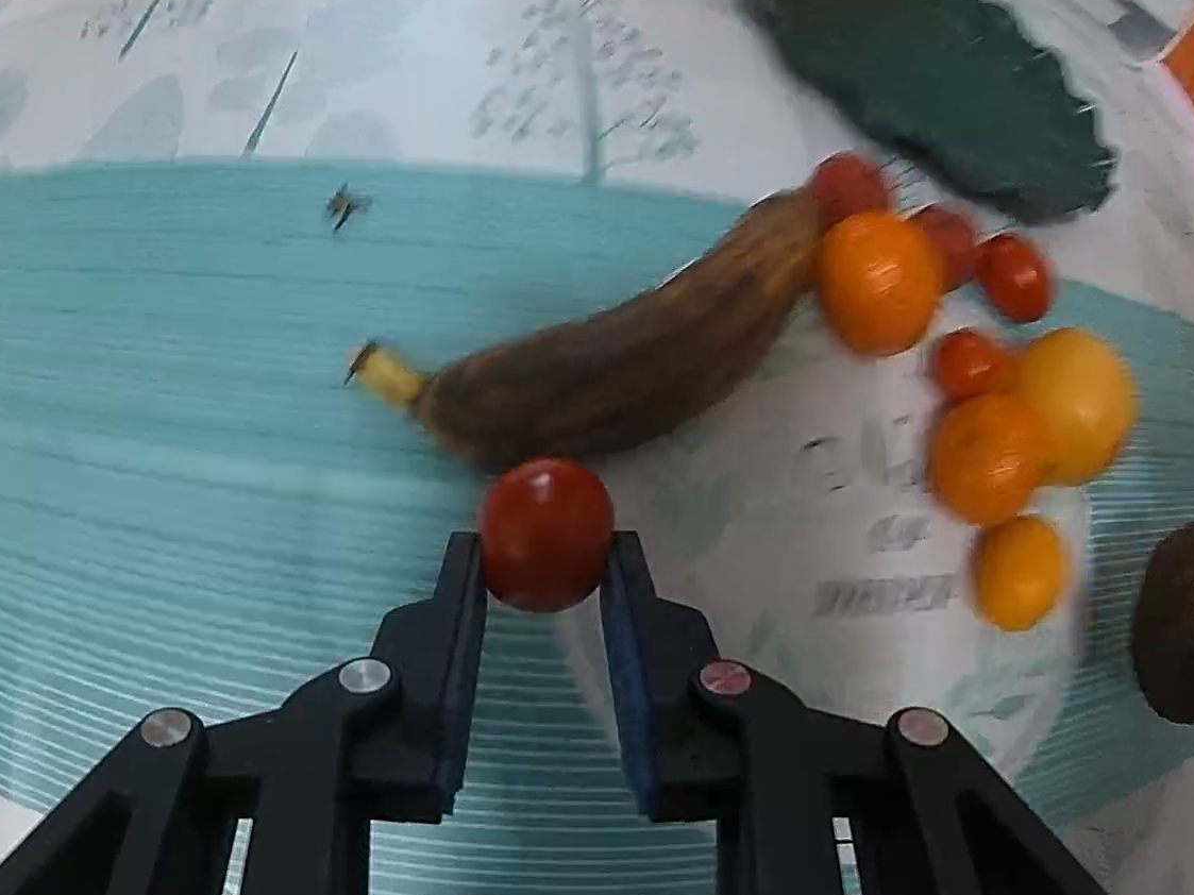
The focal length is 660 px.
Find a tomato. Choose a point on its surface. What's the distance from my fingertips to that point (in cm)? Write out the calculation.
Where the fingertips would meet: at (531, 560), depth: about 13.1 cm
Tomato: at (547, 533), depth: about 10.4 cm
Ahead = object depth - fingertip depth = 10.4 - 13.1 = -2.7 cm
Right of the fingertips: about 0.3 cm
Down from the fingertips: about -1.2 cm
Distance = sqrt(ahead^2 + right^2 + down^2) = sqrt((-2.7)^2 + 0.3^2 + (-1.2)^2) = 3.0 cm
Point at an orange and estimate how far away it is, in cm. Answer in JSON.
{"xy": [876, 281], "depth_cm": 17.0}
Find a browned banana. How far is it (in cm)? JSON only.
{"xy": [610, 366], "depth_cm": 15.4}
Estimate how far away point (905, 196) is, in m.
0.232
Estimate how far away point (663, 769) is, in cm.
6.3
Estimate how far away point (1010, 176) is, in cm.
23.9
